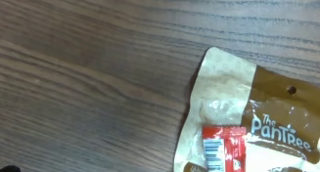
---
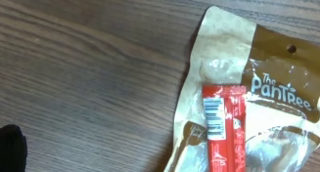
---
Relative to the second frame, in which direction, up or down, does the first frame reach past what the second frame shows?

Up.

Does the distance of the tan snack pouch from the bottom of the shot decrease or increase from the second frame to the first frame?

Decrease.

